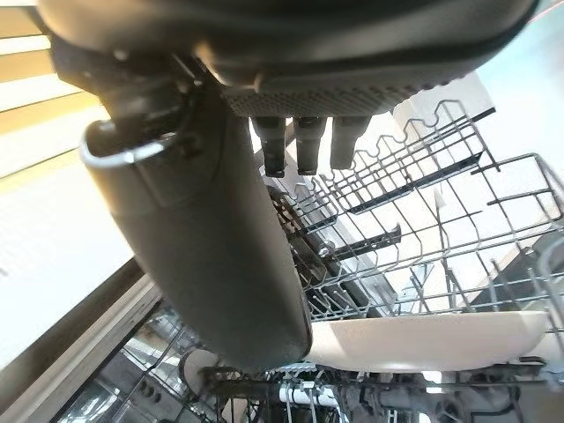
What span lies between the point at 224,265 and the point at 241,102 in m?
0.041

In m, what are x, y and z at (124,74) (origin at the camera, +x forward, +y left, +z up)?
(0.046, 0.027, 0.025)

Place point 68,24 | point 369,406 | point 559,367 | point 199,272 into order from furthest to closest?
point 369,406, point 559,367, point 199,272, point 68,24

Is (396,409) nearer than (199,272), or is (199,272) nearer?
(199,272)

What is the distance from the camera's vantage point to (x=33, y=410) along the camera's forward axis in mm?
164

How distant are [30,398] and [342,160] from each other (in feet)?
0.789

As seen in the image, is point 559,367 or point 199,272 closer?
point 199,272

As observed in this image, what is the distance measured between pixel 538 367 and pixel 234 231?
0.932ft

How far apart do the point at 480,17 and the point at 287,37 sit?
31mm

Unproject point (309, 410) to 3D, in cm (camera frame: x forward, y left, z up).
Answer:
(32.1, -3.3, -22.8)

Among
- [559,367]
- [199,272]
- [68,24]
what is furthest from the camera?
[559,367]

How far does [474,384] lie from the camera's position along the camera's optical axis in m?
0.230

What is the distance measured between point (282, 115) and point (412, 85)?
3.6cm

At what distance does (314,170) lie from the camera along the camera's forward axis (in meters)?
0.161

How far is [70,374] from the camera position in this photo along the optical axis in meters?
0.189

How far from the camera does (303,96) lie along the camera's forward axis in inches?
2.52

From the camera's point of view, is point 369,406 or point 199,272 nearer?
point 199,272

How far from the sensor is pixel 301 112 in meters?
0.077

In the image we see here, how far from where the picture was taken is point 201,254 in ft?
0.206

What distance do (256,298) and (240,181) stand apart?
0.115 ft

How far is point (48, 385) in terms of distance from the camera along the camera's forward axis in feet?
0.576

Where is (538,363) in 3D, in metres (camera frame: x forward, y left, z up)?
(0.210, -0.205, -0.114)

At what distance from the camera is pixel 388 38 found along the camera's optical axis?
0.044 meters
